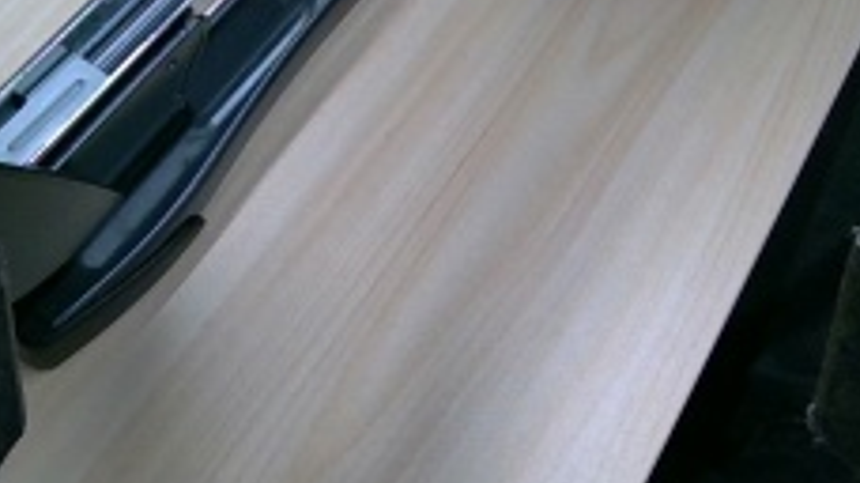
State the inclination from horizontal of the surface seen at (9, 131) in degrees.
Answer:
4°
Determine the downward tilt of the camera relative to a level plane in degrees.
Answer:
65°
